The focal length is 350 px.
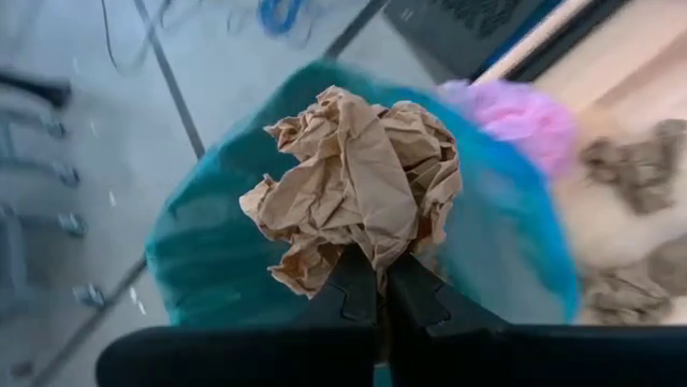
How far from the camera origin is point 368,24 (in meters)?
1.401

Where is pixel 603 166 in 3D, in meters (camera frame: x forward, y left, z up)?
(0.308, -0.230, 0.028)

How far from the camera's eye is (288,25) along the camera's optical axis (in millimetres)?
1630

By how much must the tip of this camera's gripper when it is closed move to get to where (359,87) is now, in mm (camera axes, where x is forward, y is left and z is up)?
(91, 3, 82)

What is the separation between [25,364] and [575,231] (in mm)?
3506

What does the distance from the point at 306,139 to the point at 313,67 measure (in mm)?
112

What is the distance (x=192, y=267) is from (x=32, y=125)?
11.823 feet

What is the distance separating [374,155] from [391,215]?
0.053 feet

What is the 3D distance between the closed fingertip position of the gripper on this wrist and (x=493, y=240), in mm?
109

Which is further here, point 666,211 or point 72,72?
point 72,72

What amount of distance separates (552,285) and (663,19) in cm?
27.9

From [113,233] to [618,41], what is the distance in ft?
8.480

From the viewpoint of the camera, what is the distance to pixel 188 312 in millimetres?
242

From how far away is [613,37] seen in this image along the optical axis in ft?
1.037

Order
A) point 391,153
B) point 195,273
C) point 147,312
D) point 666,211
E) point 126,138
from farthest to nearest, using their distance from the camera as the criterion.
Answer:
point 126,138, point 147,312, point 666,211, point 195,273, point 391,153

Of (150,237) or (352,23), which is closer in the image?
(150,237)

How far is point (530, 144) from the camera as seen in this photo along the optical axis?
11.74 inches

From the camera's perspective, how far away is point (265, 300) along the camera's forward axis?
10.64 inches

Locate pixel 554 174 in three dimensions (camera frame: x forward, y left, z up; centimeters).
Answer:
(32.5, -19.5, 2.1)

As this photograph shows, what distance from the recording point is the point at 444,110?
0.747ft

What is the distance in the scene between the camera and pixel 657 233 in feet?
0.933

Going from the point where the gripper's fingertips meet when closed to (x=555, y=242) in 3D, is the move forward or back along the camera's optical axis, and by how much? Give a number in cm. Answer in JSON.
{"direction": "forward", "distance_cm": 8.7}

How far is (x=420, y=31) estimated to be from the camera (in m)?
0.539

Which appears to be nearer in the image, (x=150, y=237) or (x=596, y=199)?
(x=150, y=237)

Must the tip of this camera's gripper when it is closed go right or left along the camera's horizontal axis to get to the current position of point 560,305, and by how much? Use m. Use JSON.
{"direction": "right", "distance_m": 0.107}

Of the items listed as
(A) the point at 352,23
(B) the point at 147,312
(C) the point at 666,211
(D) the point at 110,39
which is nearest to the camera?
(C) the point at 666,211

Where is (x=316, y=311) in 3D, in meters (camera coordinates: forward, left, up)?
(0.062, 0.005, -0.020)
